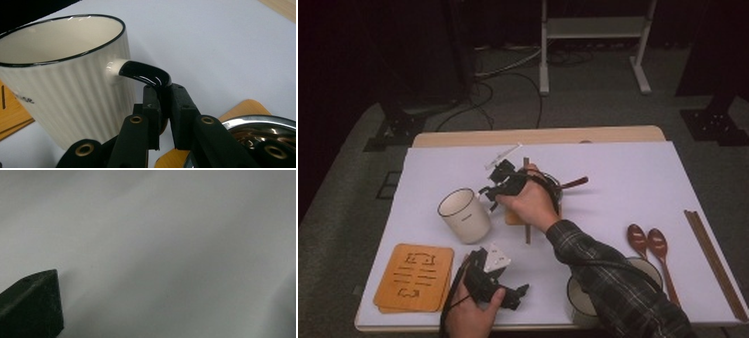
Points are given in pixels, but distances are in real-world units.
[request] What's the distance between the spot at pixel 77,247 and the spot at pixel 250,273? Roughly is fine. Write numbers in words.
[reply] seventy-eight millimetres
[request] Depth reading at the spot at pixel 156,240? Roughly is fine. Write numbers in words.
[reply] one hundred fifteen millimetres
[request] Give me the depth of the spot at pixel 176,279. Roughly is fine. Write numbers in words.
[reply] one hundred five millimetres
